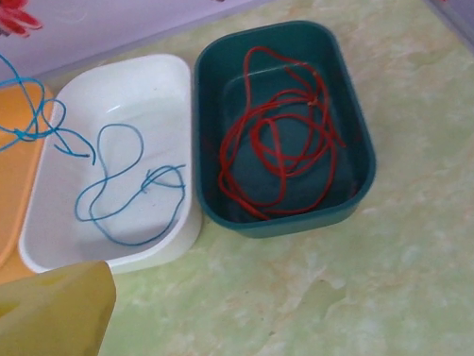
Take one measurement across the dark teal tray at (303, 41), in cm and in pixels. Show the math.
Physical size: about 16.5 cm
Edges: (194, 148), (361, 111)
Size in the image = sqrt((361 - 194)^2 + (148 - 111)^2) = 171 px
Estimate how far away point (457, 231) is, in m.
0.343
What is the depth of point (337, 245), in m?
0.352
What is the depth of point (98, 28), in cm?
55.3
